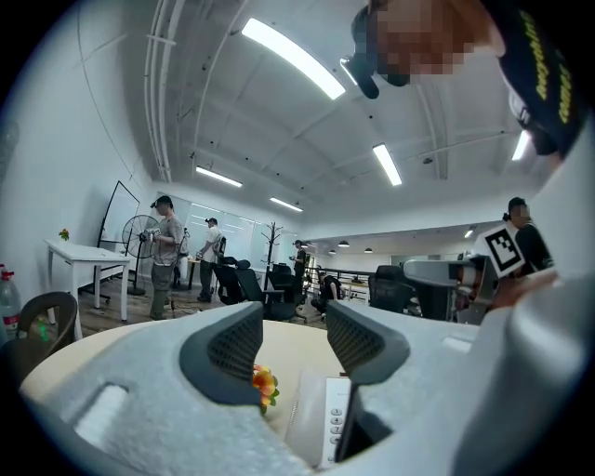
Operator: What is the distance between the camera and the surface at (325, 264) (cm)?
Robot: About 617.6 cm
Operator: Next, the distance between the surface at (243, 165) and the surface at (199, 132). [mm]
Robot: About 1448 mm
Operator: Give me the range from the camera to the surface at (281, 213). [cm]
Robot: About 564.0 cm
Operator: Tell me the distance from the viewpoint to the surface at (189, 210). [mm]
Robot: About 3522 mm
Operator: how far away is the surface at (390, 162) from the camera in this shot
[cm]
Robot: About 194.3 cm
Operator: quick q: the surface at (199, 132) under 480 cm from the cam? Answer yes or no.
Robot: Yes
